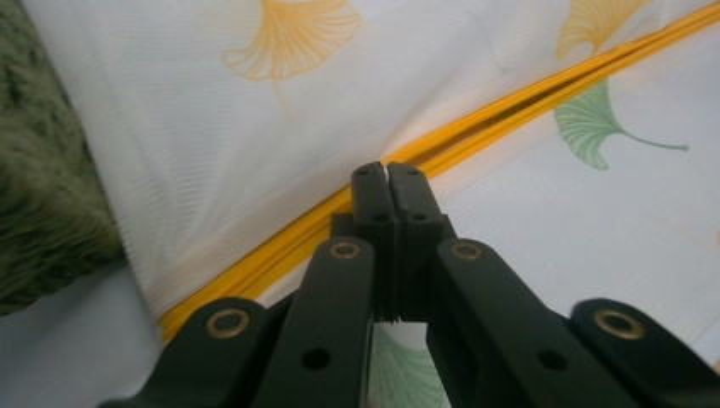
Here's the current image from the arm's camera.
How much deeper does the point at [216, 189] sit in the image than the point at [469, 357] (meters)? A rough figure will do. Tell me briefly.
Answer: The gap is 0.04m.
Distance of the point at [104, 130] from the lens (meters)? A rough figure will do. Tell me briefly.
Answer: 0.10m from the camera.
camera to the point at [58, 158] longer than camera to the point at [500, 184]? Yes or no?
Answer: no
